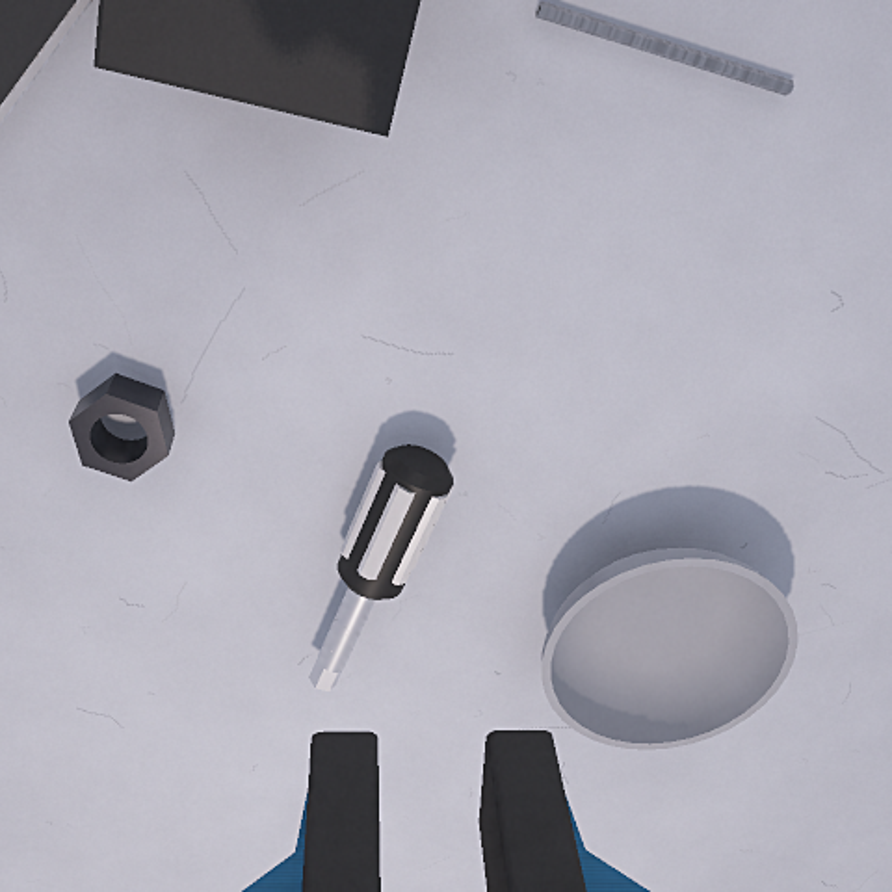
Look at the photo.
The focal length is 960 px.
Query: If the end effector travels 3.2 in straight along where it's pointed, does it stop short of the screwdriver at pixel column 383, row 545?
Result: Yes.
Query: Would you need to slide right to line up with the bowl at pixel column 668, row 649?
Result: Yes.
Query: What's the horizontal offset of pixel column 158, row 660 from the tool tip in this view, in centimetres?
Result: Looks like 8.2 cm to the left.
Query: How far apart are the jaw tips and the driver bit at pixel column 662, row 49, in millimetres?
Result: My estimate: 190 mm.
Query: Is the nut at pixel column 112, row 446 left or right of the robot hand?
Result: For the nut at pixel column 112, row 446, it's left.
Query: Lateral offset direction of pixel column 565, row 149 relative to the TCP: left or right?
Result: Hmm, right.
